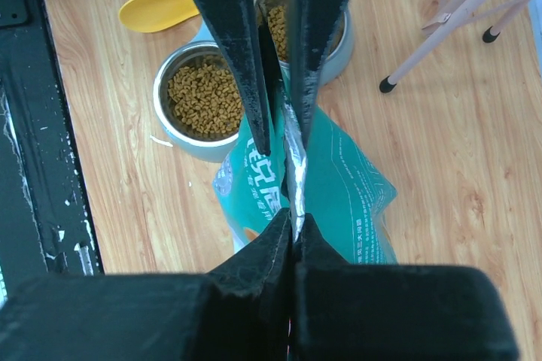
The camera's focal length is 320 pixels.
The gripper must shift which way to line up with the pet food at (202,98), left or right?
Left.
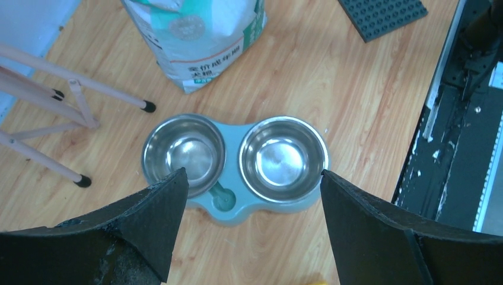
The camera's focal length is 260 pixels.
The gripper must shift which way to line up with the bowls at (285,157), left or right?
Right.
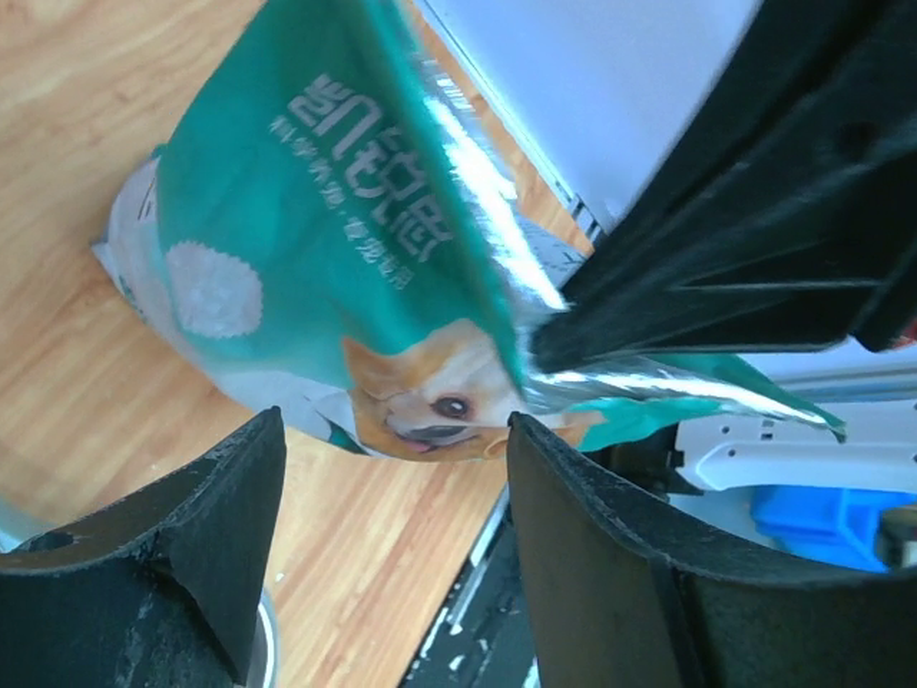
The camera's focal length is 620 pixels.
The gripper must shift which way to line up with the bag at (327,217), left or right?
Left.
